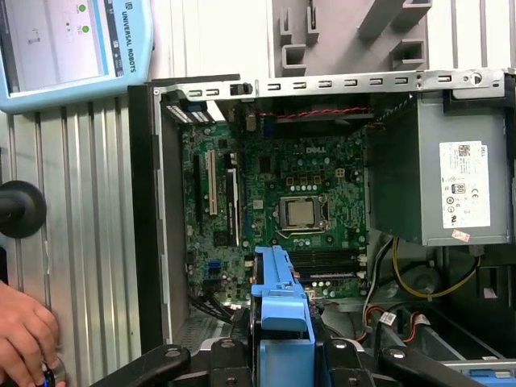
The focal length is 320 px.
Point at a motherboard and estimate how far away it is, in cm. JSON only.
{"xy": [260, 189], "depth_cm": 43.1}
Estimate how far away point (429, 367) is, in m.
0.098
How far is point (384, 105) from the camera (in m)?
0.339
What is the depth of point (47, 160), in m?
0.458
